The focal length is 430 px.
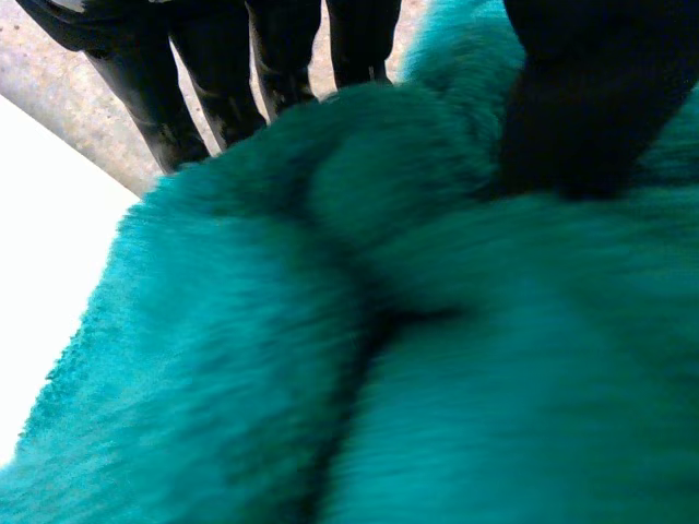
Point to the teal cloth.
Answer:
(327, 348)

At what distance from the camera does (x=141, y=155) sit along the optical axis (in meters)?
0.47

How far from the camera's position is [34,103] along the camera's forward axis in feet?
1.50

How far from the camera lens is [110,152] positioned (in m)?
0.47

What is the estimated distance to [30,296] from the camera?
1.337 feet

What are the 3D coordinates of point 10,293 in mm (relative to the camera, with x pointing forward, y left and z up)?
(402, 322, -26)

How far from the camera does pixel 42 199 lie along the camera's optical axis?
0.43m

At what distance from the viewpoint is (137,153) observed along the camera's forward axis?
46.7 cm

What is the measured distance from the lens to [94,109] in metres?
0.46

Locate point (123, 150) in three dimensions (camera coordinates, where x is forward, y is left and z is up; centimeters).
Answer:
(46.6, 24.8, 12.7)

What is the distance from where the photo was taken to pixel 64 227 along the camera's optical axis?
0.43m
